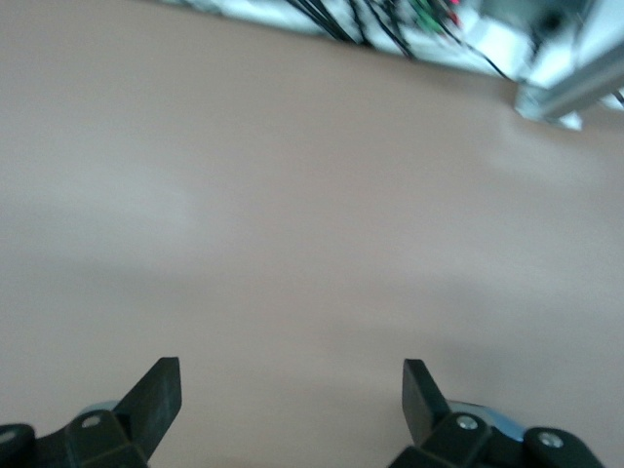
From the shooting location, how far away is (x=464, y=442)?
0.321 feet

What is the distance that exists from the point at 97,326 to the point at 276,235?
240 millimetres

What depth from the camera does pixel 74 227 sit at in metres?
0.450

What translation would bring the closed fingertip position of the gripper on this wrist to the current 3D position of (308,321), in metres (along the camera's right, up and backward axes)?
(0.003, -0.038, -0.294)

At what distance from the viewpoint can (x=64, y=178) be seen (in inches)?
17.74

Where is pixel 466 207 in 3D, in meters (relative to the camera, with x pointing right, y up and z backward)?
(0.188, 0.039, -0.468)

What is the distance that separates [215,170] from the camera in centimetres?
45.8

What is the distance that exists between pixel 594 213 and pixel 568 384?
0.714 ft

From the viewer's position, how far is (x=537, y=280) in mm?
468

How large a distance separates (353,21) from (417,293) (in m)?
0.340

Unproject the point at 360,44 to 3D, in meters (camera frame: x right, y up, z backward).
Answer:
(0.056, 0.241, -0.466)

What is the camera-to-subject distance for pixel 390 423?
0.459 meters

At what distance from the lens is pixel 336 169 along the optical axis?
18.22 inches

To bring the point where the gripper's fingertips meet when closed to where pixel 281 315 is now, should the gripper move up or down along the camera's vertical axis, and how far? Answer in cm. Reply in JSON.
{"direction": "down", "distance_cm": 3.1}

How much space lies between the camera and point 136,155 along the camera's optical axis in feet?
1.491

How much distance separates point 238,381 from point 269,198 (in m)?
0.224

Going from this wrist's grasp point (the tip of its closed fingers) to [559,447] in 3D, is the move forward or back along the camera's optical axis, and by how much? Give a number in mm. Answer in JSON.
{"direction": "back", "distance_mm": 71}

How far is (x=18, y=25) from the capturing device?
452 millimetres

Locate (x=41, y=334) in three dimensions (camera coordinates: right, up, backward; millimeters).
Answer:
(-326, -115, -446)

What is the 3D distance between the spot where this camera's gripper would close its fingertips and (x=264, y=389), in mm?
318

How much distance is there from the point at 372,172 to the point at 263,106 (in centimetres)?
15.6

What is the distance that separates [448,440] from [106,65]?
0.528 metres
